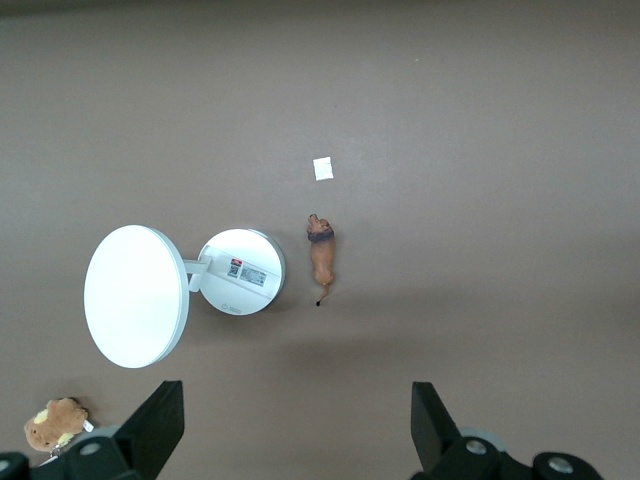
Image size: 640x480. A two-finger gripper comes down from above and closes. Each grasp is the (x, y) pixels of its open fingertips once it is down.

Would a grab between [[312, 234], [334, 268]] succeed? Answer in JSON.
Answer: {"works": false, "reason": "finger_hits_object"}

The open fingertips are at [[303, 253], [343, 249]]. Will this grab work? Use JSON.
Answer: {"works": true}

